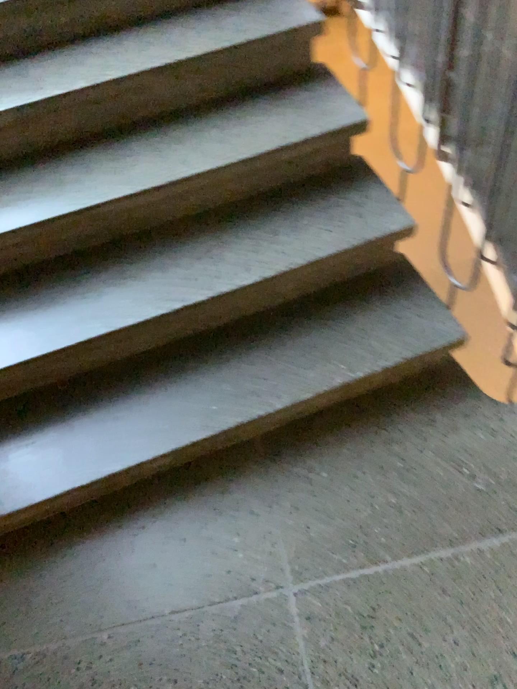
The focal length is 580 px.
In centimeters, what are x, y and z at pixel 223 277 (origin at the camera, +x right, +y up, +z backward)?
(-9, 16, -152)

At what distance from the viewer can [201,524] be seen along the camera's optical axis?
1419 millimetres

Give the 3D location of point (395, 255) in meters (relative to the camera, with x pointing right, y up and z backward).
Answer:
(0.40, 0.23, -1.65)

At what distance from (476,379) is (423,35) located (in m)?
0.85

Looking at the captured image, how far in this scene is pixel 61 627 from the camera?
1.32 meters

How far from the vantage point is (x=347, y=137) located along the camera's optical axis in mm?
1621

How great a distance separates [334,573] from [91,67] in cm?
152

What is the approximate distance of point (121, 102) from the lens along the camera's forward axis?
5.52ft

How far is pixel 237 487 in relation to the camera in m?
1.47

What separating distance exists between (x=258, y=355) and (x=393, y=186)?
0.64 metres

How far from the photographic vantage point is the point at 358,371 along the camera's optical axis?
4.85 ft

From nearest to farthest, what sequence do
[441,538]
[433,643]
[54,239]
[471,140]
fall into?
[433,643] < [441,538] < [54,239] < [471,140]

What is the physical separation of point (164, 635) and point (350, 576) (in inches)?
17.1

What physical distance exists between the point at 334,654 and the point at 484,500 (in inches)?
19.5

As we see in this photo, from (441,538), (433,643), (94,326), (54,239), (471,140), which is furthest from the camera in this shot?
(471,140)

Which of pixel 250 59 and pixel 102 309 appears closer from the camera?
pixel 102 309

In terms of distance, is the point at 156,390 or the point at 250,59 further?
the point at 250,59

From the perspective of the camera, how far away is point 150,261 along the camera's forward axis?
160cm

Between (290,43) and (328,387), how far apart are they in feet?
3.46

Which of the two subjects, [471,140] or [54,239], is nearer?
[54,239]

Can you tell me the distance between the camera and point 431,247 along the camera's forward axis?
154 centimetres

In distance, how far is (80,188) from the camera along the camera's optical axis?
158 cm

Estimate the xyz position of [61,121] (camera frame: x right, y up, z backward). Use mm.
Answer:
(-563, 623, -1660)
